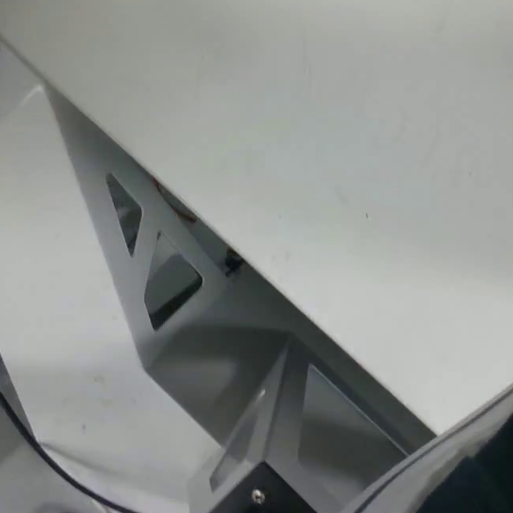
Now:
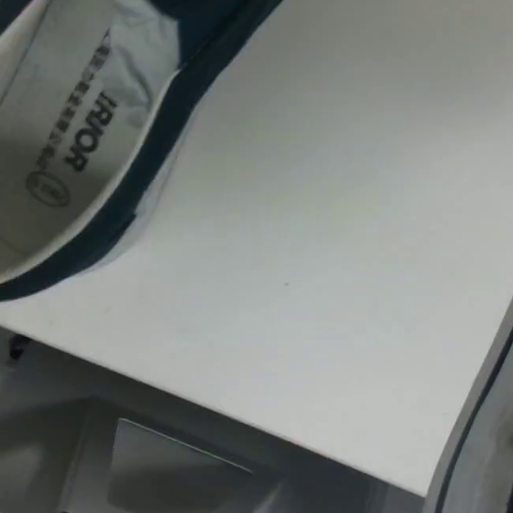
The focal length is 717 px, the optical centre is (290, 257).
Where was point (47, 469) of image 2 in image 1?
[236, 388]
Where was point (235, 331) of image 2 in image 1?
[491, 374]
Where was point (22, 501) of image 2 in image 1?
[209, 409]
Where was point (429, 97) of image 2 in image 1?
out of view
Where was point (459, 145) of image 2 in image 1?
out of view
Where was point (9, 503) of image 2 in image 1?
[199, 406]
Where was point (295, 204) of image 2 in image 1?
out of view
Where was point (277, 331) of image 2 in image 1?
out of view
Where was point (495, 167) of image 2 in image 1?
out of view
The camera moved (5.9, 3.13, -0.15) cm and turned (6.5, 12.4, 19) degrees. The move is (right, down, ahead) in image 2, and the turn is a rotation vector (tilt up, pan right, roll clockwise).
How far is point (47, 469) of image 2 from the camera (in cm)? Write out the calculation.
Match in image 1: (236, 388)
Lens distortion: small
Corrected for the turn = (236, 388) rotated by (-6.5, -12.4, -19) degrees = (137, 517)
Disparity in x = 137 - 47 = 90 px
Pixels from centre = 137 - 290 = -153 px
Depth = (focal length * move right - pixels from centre * move ahead) / disparity = (717 * 5.9 - (-153) * (-0.15)) / 90 = (4230.3 - 22.95) / 90 = 4207.35 / 90 = 46.7 cm
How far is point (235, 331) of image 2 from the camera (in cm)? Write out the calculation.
Match in image 1: (491, 374)
Lens distortion: small
Corrected for the turn = (491, 374) rotated by (-6.5, -12.4, -19) degrees = (375, 406)
Disparity in x = 375 - 235 = 140 px
Pixels from centre = 375 - 290 = 85 px
Depth = (focal length * move right - pixels from centre * move ahead) / disparity = (717 * 5.9 - 85 * (-0.15)) / 140 = (4230.3 - (-12.75)) / 140 = 4243.05 / 140 = 30.3 cm
